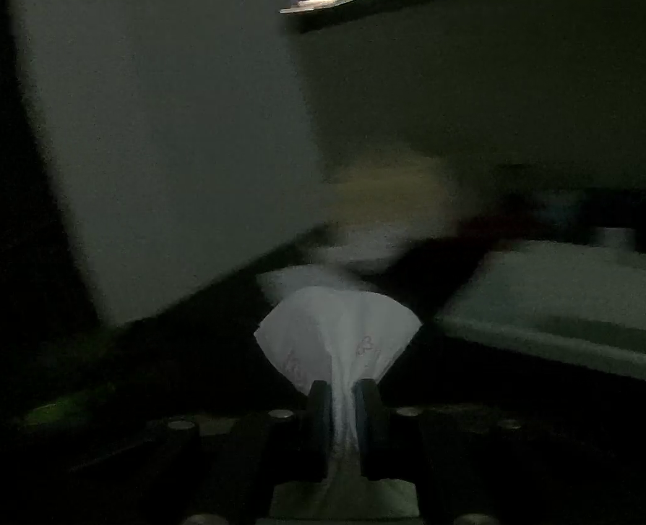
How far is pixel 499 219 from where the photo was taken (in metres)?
0.462

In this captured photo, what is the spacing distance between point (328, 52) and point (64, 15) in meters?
0.703

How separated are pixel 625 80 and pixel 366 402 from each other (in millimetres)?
487

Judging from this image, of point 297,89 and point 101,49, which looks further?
point 101,49

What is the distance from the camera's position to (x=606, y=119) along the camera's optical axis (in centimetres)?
42.8

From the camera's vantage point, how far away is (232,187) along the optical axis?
2.796ft

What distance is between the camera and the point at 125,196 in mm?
1021

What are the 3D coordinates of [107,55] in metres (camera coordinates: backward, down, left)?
(-0.865, -0.454, 0.475)

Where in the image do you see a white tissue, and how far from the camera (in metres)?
(337, 336), 0.138 metres

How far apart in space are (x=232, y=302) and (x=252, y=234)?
0.416 metres

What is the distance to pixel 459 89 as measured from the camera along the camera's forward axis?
532mm

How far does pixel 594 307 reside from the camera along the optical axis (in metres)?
0.292

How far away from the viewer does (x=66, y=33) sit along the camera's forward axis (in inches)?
33.72

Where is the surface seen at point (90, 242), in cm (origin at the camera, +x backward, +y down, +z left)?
(-100.9, -5.2, 55.6)

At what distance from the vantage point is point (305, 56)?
0.649 metres

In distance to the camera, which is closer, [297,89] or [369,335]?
[369,335]

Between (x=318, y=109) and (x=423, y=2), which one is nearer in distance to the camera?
(x=423, y=2)

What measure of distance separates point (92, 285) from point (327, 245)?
0.760 m

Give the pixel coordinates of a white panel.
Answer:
(158,114)
